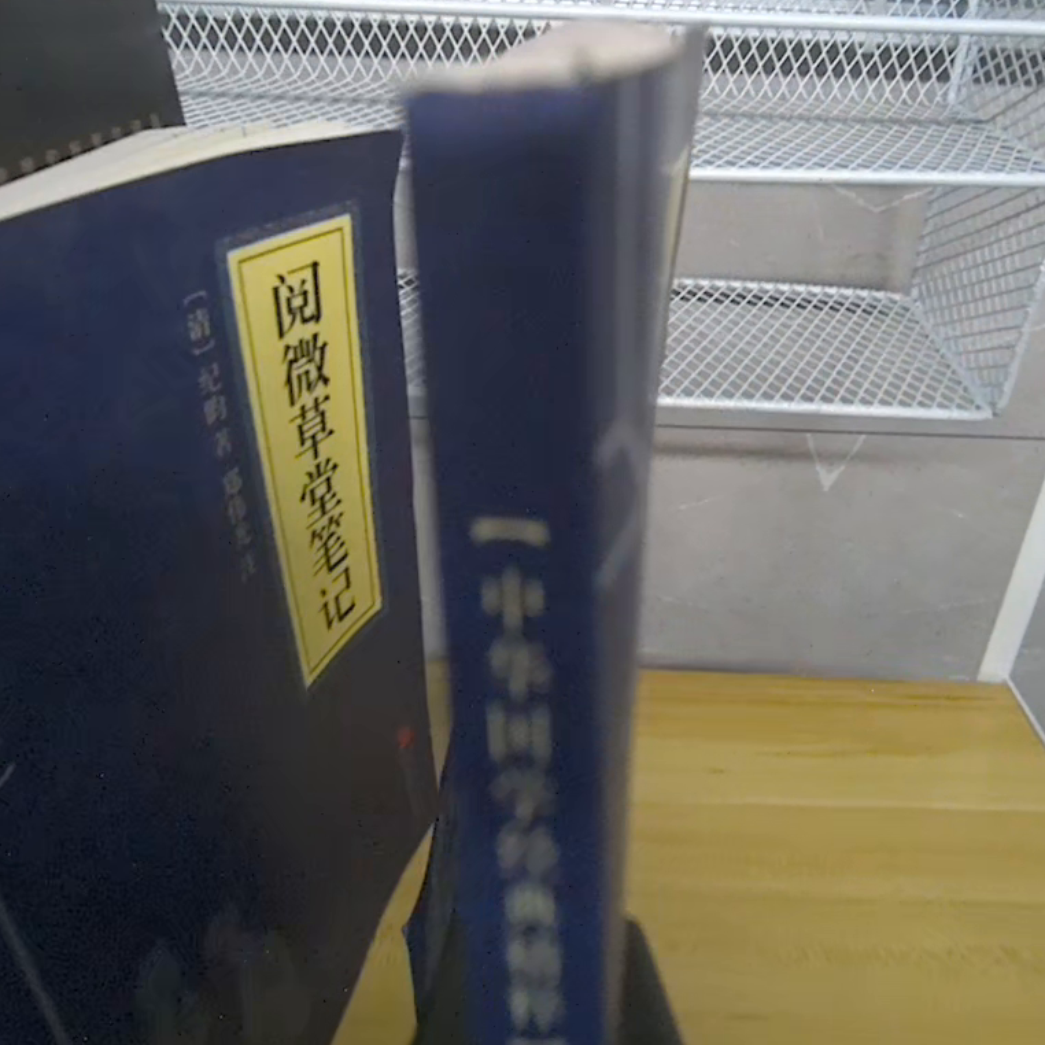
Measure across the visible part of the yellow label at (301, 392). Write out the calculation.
True span ≈ 9.0 cm
Edge pixels: (289, 231), (323, 670)
Apparent span = sqrt((323 - 289)^2 + (670 - 231)^2) = 440 px
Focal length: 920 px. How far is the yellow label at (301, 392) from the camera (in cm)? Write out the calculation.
Distance from the camera = focal length * true span / apparent span = 920 * 9.0 / 440 = 18.8 cm
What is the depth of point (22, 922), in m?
0.131
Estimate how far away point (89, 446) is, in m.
0.140
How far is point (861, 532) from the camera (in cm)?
50.6
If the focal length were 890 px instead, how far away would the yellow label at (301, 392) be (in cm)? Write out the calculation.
Distance from the camera = focal length * true span / apparent span = 890 * 9.0 / 440 = 18.2 cm
